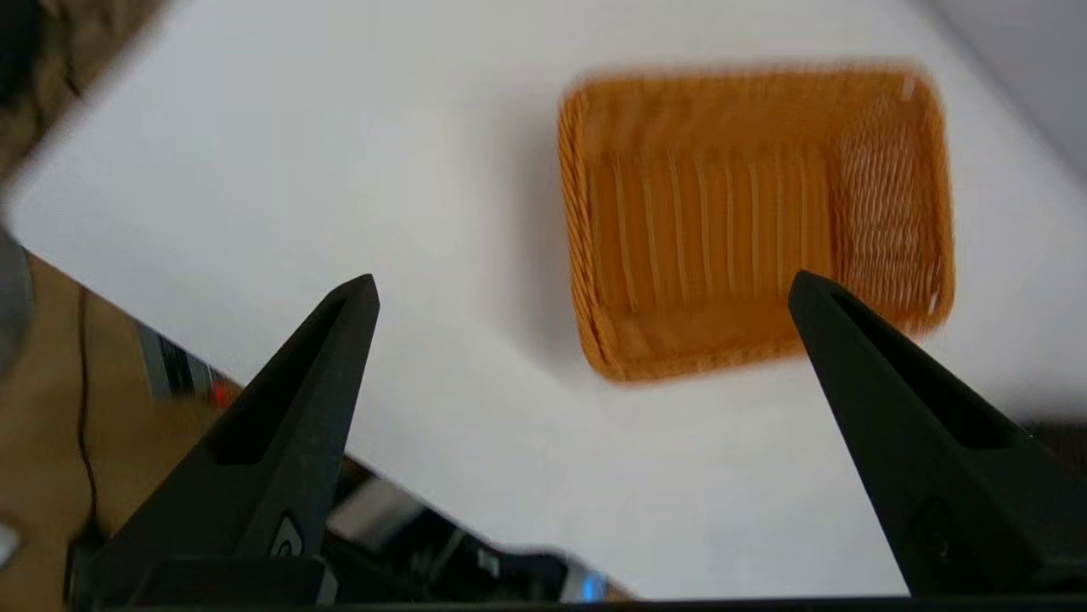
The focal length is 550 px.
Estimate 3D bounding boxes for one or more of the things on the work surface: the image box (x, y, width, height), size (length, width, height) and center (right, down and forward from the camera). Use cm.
brown plastic basket: [559, 66, 396, 315]; [29.4, 19.0, 8.9]; [14.8, -6.3, 40.9] cm

